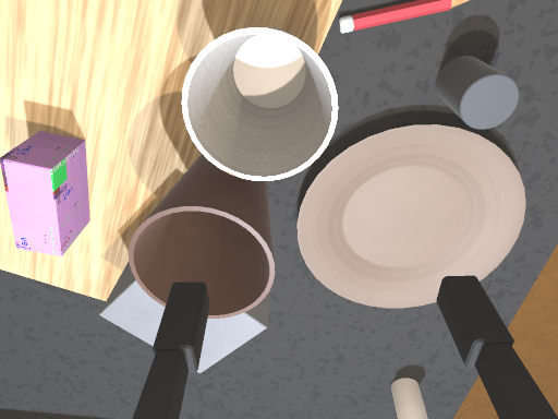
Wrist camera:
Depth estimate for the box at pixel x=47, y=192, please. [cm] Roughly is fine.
28cm

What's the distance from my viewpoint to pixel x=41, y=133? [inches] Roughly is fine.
12in

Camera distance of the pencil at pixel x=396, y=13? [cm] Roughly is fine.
25cm

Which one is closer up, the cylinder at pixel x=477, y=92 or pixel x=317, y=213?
the cylinder at pixel x=477, y=92

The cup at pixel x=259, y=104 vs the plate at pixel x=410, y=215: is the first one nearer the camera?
yes

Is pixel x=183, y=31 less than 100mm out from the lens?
no

